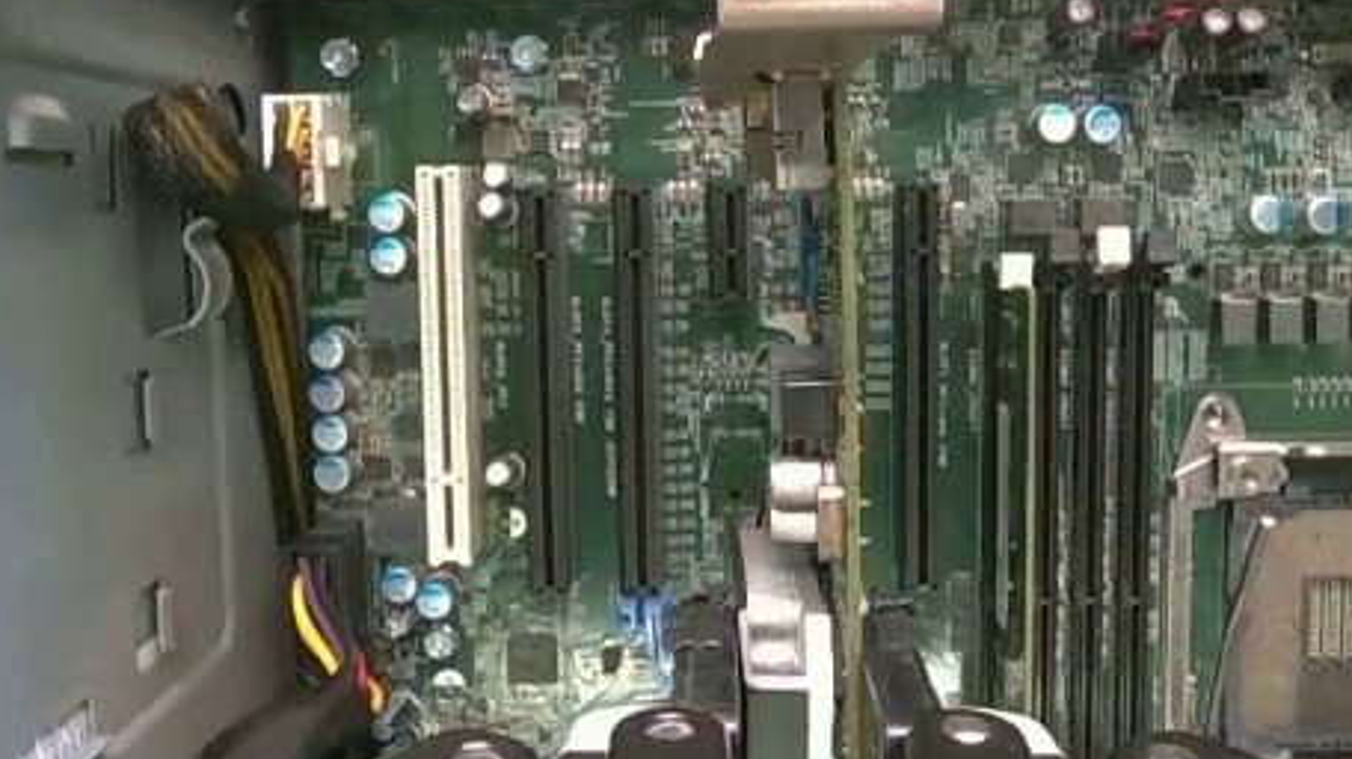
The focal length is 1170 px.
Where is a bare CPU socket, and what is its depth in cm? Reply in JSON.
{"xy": [1335, 597], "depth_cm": 26.1}
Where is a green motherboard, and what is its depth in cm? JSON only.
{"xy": [665, 330], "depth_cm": 26.0}
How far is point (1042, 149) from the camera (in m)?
0.255
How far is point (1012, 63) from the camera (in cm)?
25.5
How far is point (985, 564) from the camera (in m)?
0.261
